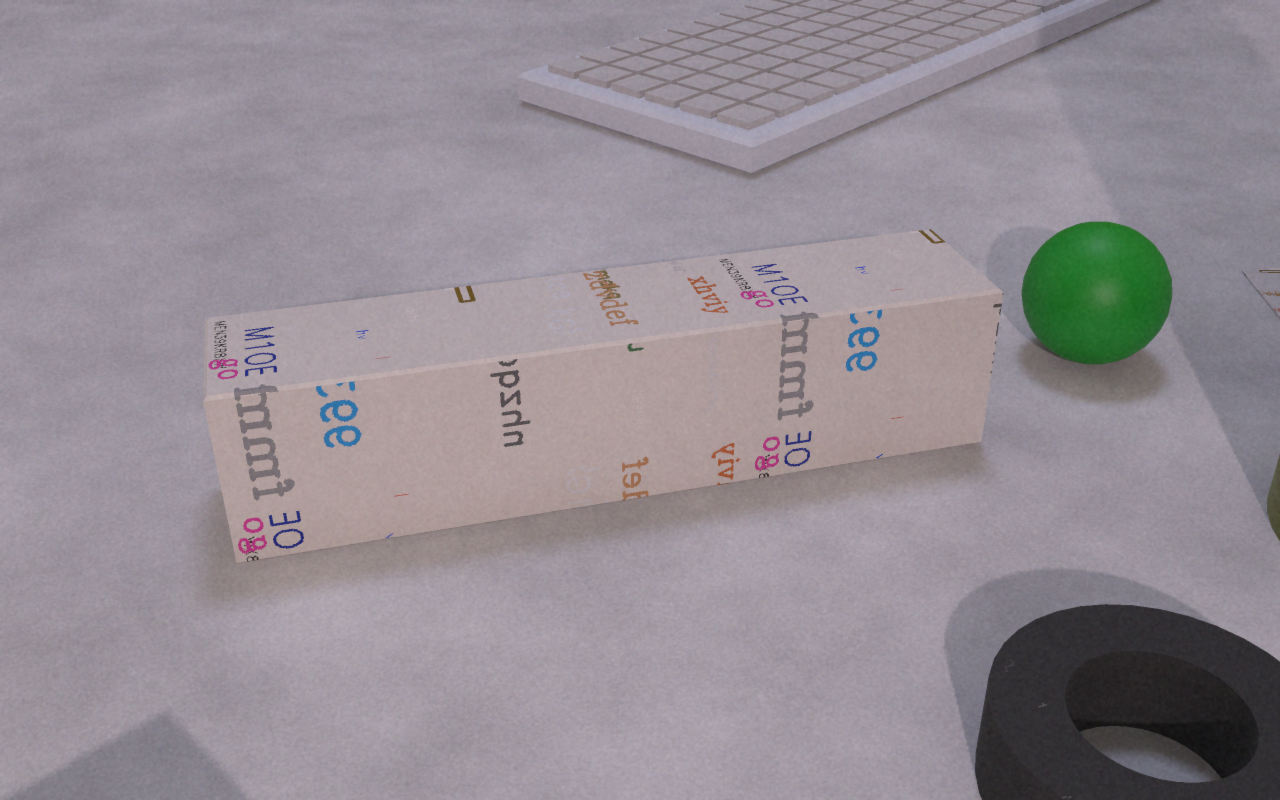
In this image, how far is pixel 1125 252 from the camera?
1.154 feet

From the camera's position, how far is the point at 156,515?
0.316 m

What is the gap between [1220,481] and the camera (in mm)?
325

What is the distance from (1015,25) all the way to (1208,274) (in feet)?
0.800

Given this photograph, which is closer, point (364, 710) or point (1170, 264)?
point (364, 710)

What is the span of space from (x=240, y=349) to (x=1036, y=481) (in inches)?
7.55

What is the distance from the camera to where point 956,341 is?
0.321 metres

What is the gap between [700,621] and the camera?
28.1cm

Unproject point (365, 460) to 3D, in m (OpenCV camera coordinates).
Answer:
(-0.061, 0.013, 0.294)

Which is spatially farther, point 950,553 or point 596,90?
point 596,90

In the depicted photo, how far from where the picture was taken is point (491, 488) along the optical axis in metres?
0.307

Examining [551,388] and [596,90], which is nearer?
[551,388]

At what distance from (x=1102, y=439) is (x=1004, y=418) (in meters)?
0.025

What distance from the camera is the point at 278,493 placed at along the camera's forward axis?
29.2 centimetres

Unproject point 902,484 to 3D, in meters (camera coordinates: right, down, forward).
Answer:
(0.064, 0.021, 0.325)

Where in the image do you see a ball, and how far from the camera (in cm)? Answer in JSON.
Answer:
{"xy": [1097, 292], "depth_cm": 35.0}

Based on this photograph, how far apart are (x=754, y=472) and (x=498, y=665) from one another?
3.43 inches

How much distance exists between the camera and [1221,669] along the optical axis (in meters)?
0.240
